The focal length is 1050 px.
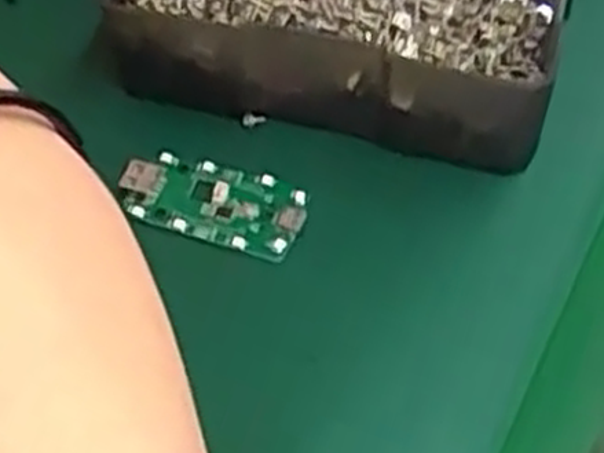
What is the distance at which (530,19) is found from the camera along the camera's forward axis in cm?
38.6

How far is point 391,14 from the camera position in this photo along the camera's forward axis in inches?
15.62

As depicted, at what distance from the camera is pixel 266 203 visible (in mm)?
361

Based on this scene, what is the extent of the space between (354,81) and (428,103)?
27 millimetres

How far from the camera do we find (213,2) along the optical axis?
0.39 metres

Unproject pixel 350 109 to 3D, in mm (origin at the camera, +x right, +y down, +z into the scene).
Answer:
(17, -41, 370)

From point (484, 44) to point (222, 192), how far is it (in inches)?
4.31

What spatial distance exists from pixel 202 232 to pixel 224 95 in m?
0.06

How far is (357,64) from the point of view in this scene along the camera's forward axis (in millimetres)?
350

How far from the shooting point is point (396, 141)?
1.225 feet

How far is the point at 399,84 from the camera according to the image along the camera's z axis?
34.8 centimetres

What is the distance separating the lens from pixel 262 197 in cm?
36.2

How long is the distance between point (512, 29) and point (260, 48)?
0.10 m

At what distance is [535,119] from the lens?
0.34 metres

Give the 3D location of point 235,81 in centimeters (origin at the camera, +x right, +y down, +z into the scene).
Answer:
(-2.3, -5.1, 37.4)

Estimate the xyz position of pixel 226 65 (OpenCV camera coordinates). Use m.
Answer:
(-0.026, -0.056, 0.368)
